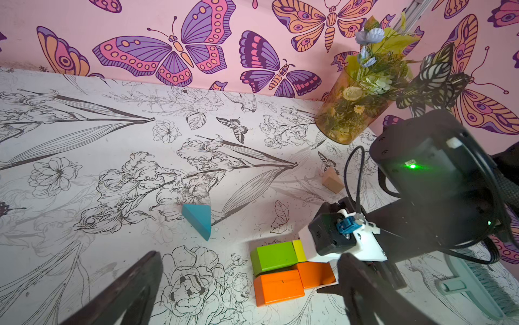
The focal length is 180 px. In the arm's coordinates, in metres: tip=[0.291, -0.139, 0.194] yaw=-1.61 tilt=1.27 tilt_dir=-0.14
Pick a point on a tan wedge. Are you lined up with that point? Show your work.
Tan wedge: pixel (333, 179)
Spot straight below the gripper: (203, 314)
Gap right in the picture ≈ 0.249 m
Gap up in the picture ≈ 0.234 m
Picture right, in the arm's axes = (cos(yaw), sin(yaw)) = (cos(-1.61), sin(-1.61)) = (-0.039, -0.999)
Picture up, in the arm's axes = (-sin(yaw), cos(yaw)) = (0.999, -0.039)
Move = gap right × picture right + gap up × picture up = 0.249 × (-0.039, -0.999) + 0.234 × (0.999, -0.039) = (0.224, -0.258) m
Goal = tip + move = (0.291, -0.139) + (0.224, -0.258) = (0.515, -0.397) m
Distance to move = √(0.224² + (-0.258)²) = 0.342 m
Lined up (within 0.02 m)? 0.342 ≥ 0.02, so no
